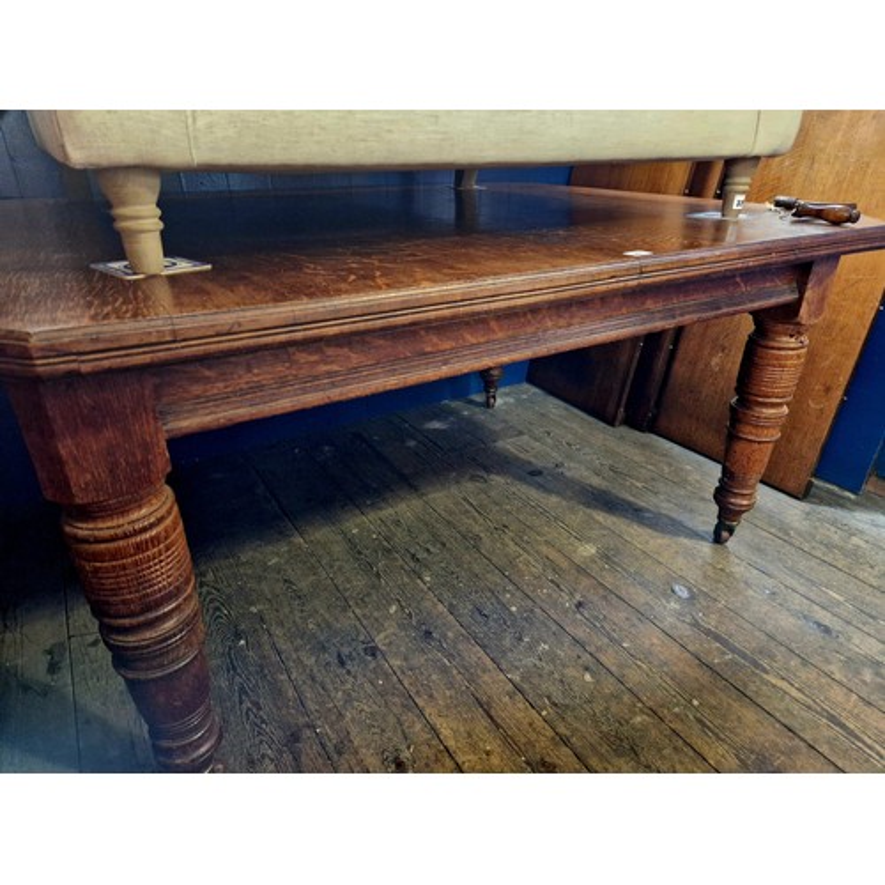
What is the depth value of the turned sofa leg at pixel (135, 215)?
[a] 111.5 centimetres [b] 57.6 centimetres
a
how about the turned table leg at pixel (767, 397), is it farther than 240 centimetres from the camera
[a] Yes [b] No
b
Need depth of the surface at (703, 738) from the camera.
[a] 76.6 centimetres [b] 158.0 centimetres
b
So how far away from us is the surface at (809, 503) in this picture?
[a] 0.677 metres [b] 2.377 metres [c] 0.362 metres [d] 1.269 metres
b
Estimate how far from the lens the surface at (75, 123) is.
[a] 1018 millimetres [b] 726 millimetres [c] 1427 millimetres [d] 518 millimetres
a
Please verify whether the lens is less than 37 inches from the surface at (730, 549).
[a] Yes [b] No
b
